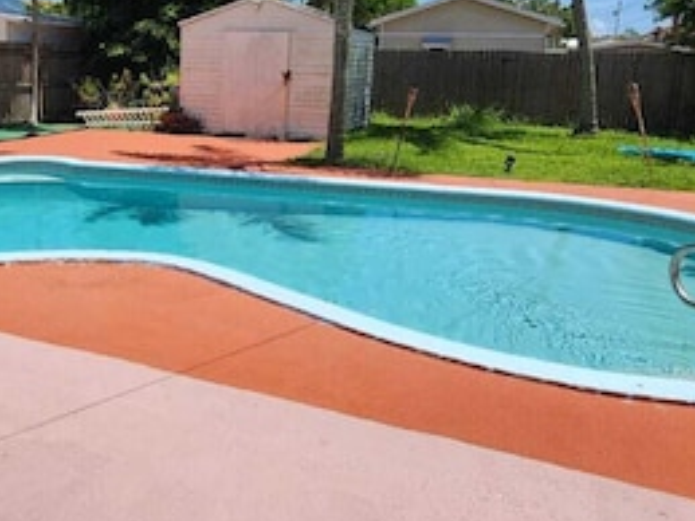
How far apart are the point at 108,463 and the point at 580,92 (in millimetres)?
14909

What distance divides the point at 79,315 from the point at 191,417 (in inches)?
63.3

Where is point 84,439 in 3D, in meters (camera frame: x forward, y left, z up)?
(3.19, 1.18, -0.78)

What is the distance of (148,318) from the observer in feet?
15.7

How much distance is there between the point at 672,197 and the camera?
10402 millimetres

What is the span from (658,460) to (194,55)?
13425 millimetres

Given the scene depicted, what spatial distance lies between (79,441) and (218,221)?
6.44 metres

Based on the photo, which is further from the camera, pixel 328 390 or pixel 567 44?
pixel 567 44

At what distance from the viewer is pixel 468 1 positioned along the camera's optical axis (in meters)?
25.1

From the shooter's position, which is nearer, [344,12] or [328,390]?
[328,390]

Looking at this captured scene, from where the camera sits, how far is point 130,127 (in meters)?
16.0

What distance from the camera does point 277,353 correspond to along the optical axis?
4463 millimetres

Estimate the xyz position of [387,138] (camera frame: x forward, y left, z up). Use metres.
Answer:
(14.58, -0.64, 2.43)

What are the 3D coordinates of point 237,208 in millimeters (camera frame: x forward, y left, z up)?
(10221, 1611, 761)

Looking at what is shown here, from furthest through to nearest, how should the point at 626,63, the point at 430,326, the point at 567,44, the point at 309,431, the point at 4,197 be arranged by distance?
the point at 567,44 → the point at 626,63 → the point at 4,197 → the point at 430,326 → the point at 309,431

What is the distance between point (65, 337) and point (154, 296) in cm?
95

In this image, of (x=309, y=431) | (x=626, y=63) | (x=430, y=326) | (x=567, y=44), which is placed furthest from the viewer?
(x=567, y=44)

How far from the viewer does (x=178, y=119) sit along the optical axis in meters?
15.5

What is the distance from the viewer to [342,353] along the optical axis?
4548mm

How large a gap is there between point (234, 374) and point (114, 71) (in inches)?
668

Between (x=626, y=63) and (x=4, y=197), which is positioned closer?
(x=4, y=197)

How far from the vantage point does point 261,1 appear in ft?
47.4

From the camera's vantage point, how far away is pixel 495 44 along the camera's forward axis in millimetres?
25377
